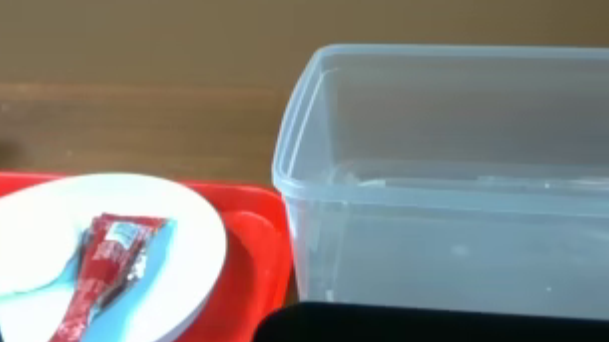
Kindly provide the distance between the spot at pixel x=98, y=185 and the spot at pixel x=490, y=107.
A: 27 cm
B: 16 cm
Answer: A
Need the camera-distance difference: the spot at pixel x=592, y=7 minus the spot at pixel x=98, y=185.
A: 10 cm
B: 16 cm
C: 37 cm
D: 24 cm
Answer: A
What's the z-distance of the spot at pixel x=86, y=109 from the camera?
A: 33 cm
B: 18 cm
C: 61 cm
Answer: C
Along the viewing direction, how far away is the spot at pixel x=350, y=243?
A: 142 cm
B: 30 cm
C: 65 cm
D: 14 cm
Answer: B
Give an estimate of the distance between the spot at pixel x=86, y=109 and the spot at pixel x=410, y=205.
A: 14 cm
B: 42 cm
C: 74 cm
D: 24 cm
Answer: B
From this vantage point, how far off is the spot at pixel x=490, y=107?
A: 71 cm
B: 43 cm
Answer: B
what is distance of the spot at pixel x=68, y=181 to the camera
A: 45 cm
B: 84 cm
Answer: A
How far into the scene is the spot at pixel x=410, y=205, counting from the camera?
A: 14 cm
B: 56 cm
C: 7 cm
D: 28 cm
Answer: D
